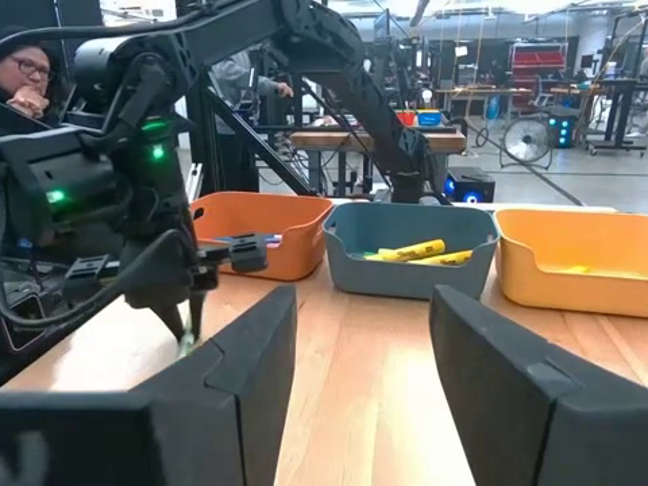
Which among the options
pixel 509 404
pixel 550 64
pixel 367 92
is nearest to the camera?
pixel 509 404

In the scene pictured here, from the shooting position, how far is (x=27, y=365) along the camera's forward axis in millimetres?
416

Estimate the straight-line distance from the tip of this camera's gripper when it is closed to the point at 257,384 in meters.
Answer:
0.04

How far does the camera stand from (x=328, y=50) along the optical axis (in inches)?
19.70

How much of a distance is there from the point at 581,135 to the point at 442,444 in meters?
4.32

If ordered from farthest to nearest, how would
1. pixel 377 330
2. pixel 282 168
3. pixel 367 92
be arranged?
pixel 282 168 → pixel 367 92 → pixel 377 330

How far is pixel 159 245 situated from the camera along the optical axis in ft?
1.09

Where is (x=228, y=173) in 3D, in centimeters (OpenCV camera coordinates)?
(-18.3, -13.3, 84.3)

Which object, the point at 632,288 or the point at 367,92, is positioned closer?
the point at 632,288

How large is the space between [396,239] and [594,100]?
13.425 feet

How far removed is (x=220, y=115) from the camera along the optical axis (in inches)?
30.33

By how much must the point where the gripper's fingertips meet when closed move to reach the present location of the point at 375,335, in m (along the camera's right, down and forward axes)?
(0.043, 0.077, 0.346)

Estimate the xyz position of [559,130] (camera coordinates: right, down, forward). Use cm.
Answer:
(209.0, -100.1, 387.1)

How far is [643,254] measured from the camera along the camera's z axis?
54.9 cm

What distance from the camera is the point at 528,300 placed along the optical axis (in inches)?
19.65

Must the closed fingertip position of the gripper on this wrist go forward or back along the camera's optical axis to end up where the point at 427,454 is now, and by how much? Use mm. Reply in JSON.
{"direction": "forward", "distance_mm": 205}

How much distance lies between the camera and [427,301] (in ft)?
1.69

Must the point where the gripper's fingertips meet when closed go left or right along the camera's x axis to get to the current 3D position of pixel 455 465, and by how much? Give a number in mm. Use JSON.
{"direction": "right", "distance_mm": 82}

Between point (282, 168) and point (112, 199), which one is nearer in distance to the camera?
point (112, 199)

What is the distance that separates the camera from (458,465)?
0.999 ft

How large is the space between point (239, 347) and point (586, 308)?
0.52 meters

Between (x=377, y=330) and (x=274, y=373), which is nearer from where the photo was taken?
(x=274, y=373)

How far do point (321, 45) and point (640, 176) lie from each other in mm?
3878

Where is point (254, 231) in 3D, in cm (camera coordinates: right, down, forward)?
(-11.2, -1.8, 70.7)

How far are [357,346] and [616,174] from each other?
12.782 feet

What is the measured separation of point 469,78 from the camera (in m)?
3.69

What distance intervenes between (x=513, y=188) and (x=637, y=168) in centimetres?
132.1
